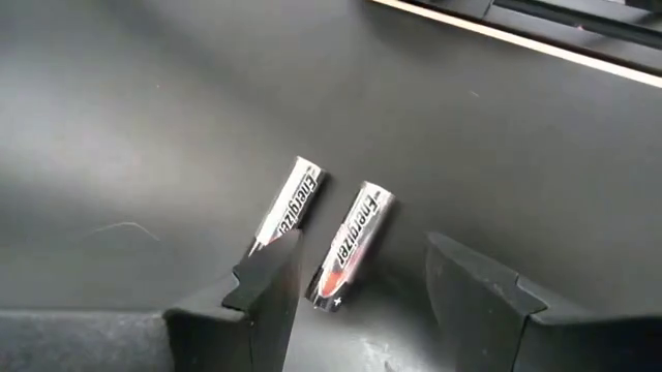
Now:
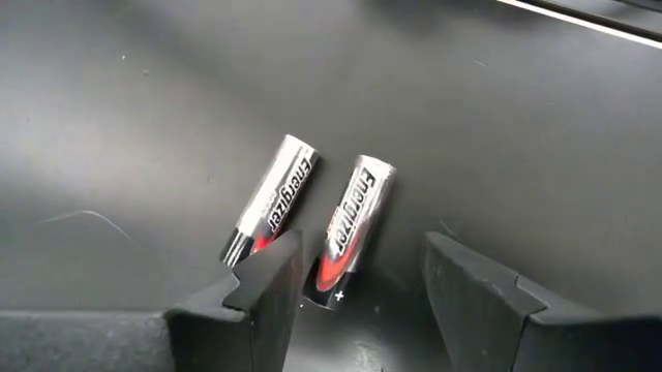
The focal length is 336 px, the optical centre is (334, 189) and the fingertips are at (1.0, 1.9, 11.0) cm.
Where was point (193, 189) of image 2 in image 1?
[219, 205]
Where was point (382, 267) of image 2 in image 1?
[381, 275]
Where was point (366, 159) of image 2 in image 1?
[370, 186]
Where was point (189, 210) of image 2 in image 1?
[214, 221]
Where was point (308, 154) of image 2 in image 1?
[316, 172]
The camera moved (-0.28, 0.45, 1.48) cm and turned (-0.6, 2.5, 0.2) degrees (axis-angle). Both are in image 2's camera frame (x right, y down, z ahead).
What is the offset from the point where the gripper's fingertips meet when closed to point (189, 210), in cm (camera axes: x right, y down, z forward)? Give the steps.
Match in image 1: (214, 221)
Lens distortion: small
With the camera's turn undone = (214, 221) rotated by (0.6, -2.5, -0.2) degrees = (197, 218)
Disparity in x = 197 - 189 = 8 px, too small to triangulate
Estimated depth ≈ 12.1 cm
Right of the camera = (x - centre x) * depth / focal length = (189 - 334) * 12.1 / 336 = -5.2 cm
Down from the camera = (y - centre y) * depth / focal length = (210 - 189) * 12.1 / 336 = 0.8 cm
From the fingertips = (right, down, depth) - fingertips = (-5.2, 0.8, 12.1) - (1.0, 1.9, 11.0) = (-6.2, -1.1, 1.1) cm
Between the fingers? no
